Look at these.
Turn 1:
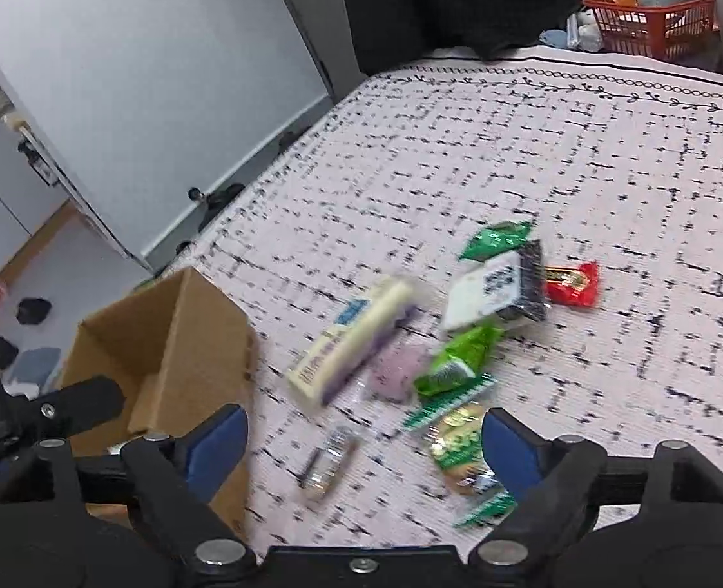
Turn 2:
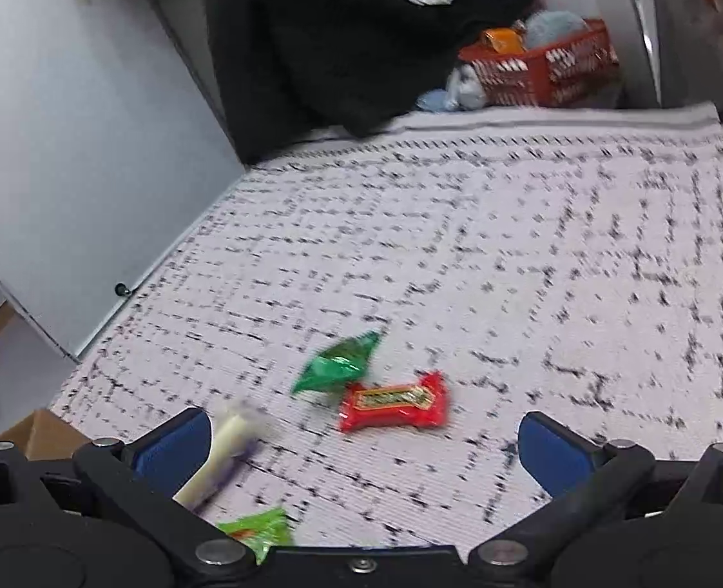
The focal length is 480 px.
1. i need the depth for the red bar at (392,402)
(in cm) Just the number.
28.1
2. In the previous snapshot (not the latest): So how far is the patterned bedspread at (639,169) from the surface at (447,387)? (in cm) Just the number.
26.3
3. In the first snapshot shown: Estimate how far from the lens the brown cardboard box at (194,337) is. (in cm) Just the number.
32.5
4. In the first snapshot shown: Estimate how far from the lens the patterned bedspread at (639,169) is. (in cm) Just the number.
35.9
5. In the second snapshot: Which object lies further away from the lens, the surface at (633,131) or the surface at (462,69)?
surface at (462,69)
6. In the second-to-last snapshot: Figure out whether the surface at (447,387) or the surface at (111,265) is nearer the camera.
surface at (447,387)
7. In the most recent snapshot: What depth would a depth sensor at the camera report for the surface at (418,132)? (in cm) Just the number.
52.6
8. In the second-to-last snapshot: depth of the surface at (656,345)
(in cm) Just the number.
25.7
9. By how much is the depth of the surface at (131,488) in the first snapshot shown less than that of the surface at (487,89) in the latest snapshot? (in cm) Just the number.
46.4
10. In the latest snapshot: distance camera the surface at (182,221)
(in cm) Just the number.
155.3
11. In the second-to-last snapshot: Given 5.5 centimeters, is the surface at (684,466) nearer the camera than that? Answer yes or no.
No
